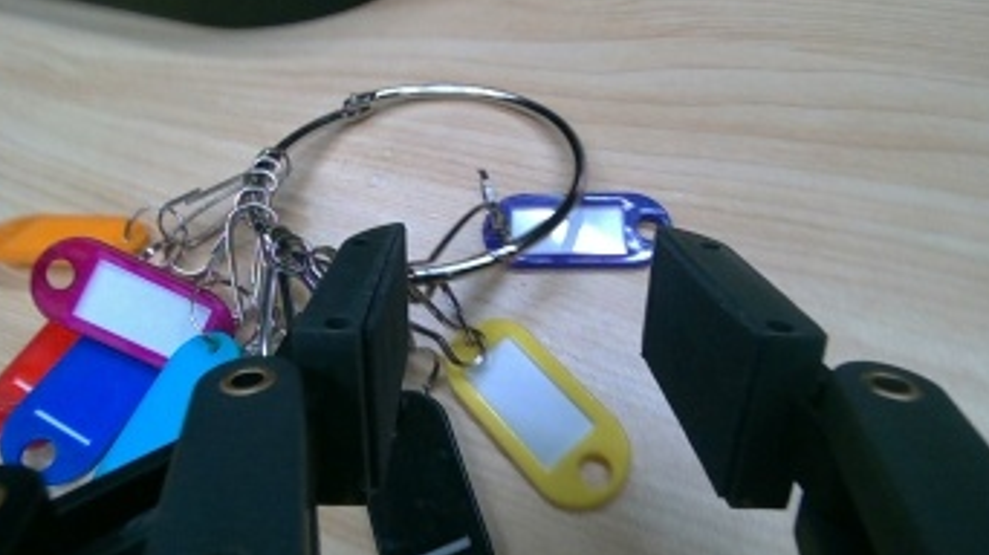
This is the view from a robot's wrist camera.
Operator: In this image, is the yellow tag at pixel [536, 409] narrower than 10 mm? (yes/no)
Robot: No
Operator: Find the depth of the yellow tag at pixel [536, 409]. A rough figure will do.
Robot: Approximately 13 cm
